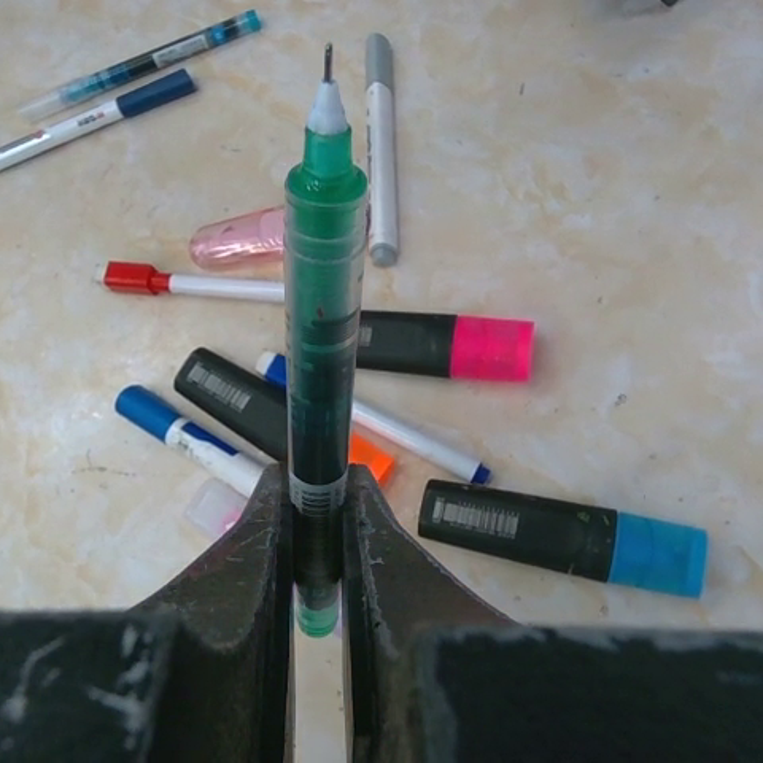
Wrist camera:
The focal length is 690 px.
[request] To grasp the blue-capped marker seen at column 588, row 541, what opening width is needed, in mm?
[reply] 26 millimetres
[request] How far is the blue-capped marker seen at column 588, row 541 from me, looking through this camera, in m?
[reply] 0.255 metres
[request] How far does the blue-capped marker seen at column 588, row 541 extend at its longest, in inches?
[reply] 4.1 inches
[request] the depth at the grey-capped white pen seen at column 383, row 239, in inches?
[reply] 12.2 inches
